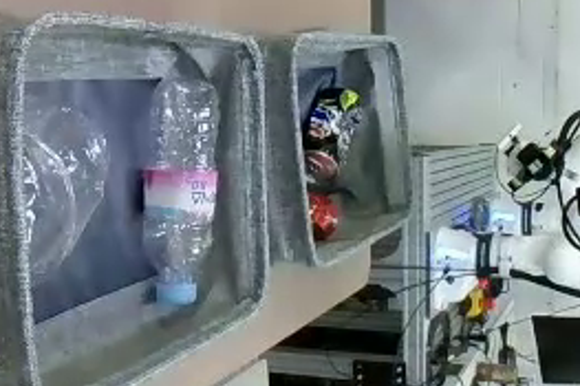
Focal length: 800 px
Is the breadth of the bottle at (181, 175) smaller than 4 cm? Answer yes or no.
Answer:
No.
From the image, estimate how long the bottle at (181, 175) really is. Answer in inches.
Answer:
7.1 in.
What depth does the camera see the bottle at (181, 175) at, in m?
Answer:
0.611 m.
